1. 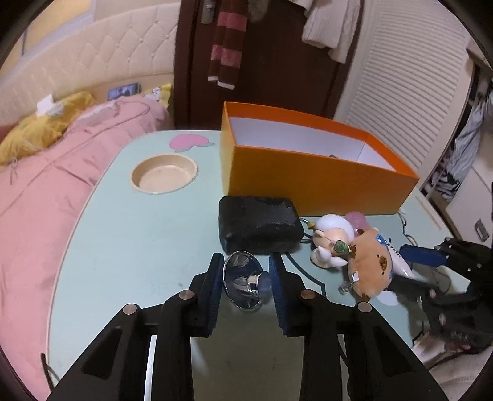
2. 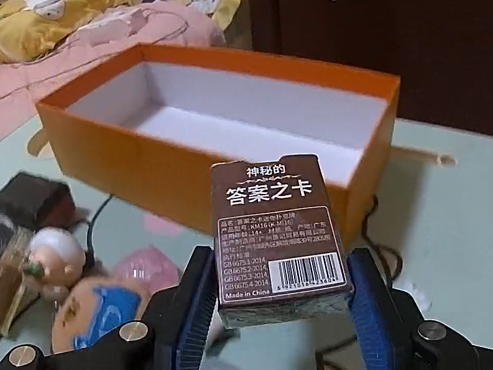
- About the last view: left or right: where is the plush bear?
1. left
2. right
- 1. left
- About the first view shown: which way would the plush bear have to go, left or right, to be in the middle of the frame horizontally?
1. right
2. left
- 2. left
